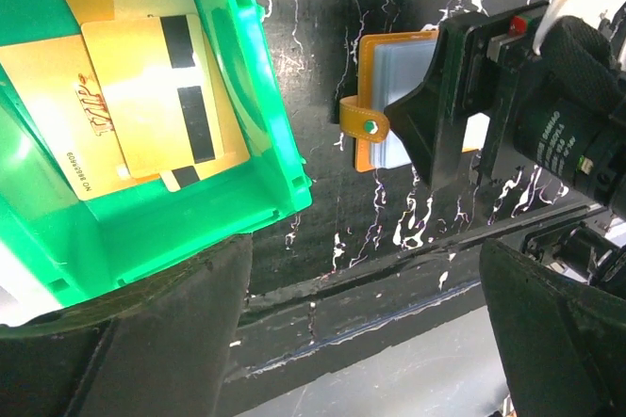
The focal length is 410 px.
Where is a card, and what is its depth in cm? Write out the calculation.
Position in the image: (48, 64)
Edge pixels: (36, 41), (117, 190)
Apparent size = sqrt((117 - 36)**2 + (190 - 41)**2) = 170 px
Real size ~ 8.4 cm
Distance = focal length * real size / apparent size = 410 * 8.4 / 170 = 20.3 cm
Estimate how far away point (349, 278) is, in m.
0.394
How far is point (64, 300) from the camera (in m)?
0.176
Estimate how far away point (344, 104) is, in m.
0.280
